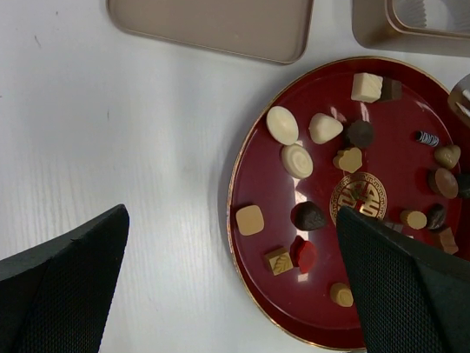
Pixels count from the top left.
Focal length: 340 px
[request] Suppose the gold emblem @ [359, 190] and a cup placed at the exact middle of the image trade positions. Which way does the cup travel, right or left?
A: right
B: left
[reply] A
[request] Would the gold emblem @ [359, 190] be cut away before the middle if you cropped the photo bit by bit from its left side?
A: no
B: yes
[reply] A
